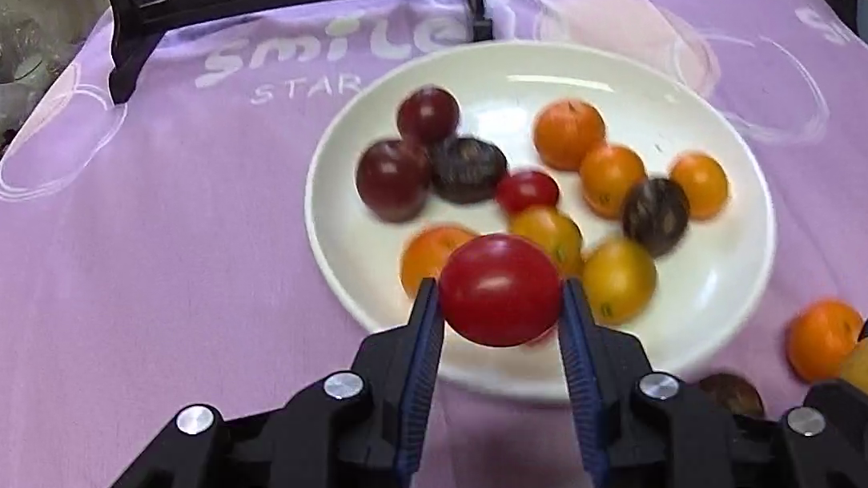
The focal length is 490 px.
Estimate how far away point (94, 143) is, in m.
0.303
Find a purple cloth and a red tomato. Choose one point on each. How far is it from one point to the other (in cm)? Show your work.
Purple cloth: pixel (146, 255), depth ≈ 24.1 cm
Red tomato: pixel (500, 291), depth ≈ 11.1 cm
Gap across the image ≈ 21.5 cm
Depth gap = 24.1 - 11.1 = 13.0 cm
Straight-line distance = √(gap across the image² + depth gap²) = √(21.5² + 13.0²) = 25.1 cm
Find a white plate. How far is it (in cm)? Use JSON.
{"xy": [731, 319], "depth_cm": 19.5}
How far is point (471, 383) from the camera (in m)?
0.175
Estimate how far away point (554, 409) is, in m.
0.201
